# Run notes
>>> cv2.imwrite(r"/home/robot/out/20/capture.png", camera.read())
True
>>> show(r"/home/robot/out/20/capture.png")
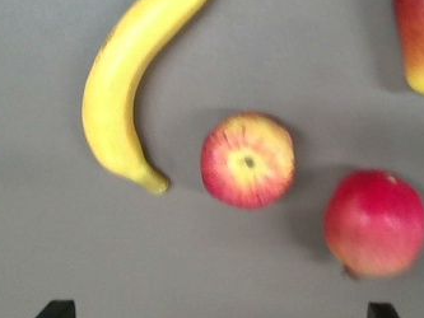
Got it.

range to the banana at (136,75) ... 388 mm
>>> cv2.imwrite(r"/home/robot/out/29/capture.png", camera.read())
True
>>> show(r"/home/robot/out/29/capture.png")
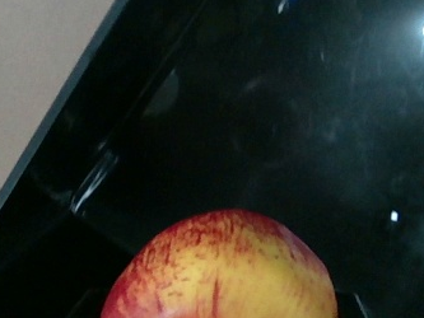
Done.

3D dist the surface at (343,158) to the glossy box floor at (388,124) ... 29 mm
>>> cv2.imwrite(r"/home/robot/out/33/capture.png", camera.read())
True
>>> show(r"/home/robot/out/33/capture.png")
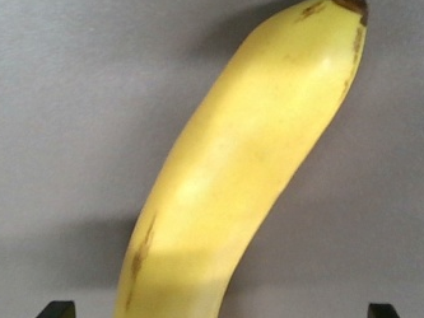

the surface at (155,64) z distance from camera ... 175 mm
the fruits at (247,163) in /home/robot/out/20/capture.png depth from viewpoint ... 358 mm
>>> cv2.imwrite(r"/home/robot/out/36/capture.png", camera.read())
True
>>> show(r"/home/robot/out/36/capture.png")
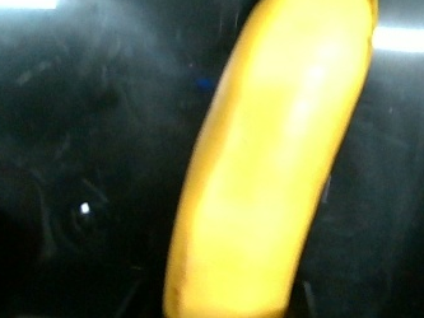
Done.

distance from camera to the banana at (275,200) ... 124 mm
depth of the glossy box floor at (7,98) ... 159 mm
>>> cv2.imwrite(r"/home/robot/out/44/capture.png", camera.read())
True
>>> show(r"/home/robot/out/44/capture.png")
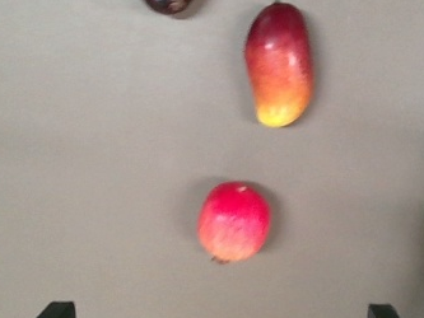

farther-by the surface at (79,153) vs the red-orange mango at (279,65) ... 110 mm
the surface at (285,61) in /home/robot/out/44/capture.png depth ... 467 mm
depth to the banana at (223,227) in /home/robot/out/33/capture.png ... 151 mm
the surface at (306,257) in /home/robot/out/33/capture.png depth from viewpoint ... 196 mm
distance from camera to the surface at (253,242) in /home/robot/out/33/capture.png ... 195 mm
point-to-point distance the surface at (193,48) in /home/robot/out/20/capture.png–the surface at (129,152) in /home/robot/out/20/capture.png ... 100 mm
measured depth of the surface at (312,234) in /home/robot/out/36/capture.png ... 165 mm
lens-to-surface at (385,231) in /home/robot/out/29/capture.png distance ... 267 mm
